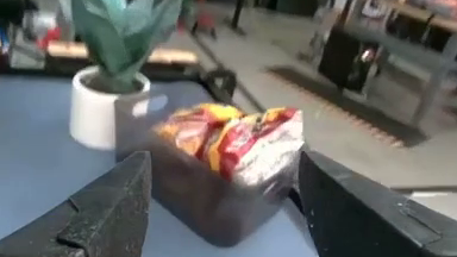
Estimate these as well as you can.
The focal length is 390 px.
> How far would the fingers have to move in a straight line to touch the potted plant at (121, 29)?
0.351 metres
